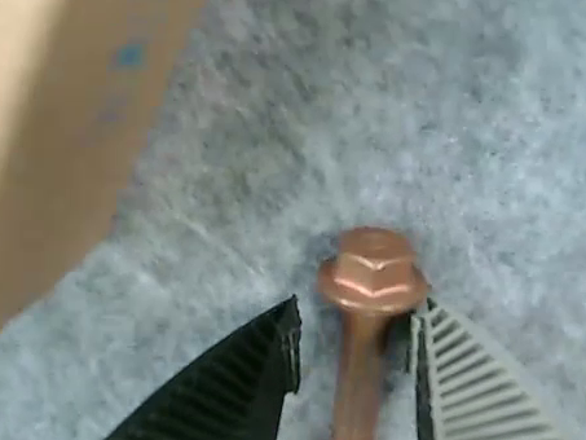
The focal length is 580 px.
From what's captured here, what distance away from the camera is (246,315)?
12.9cm

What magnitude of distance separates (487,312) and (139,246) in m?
0.075

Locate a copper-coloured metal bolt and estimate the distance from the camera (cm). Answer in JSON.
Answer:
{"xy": [369, 286], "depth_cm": 10.3}

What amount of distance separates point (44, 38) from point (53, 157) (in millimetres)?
20

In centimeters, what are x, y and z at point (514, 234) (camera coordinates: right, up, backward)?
(4.4, -0.3, -11.3)

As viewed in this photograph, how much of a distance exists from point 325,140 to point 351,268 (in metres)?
0.026

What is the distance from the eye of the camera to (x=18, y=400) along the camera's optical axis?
0.147 metres

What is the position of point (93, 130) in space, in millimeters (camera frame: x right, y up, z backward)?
(-29, 13, -88)

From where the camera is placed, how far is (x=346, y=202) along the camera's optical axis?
0.117m

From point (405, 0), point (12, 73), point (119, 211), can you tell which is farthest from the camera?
point (119, 211)

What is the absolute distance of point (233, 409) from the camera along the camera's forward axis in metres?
0.098

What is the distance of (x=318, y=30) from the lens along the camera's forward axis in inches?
4.22

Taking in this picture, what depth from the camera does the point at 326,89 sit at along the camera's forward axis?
11.0 cm

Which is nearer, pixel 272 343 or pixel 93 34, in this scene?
pixel 93 34

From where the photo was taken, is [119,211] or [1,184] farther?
[119,211]

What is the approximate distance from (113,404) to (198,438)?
60 mm

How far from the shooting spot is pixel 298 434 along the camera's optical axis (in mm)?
137

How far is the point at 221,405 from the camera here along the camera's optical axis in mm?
98
